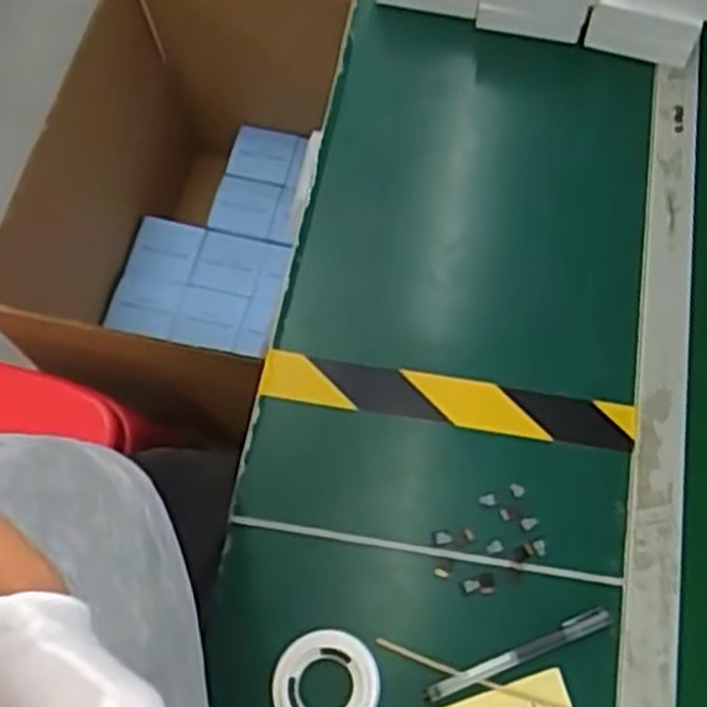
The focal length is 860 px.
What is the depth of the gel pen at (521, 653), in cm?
61.3
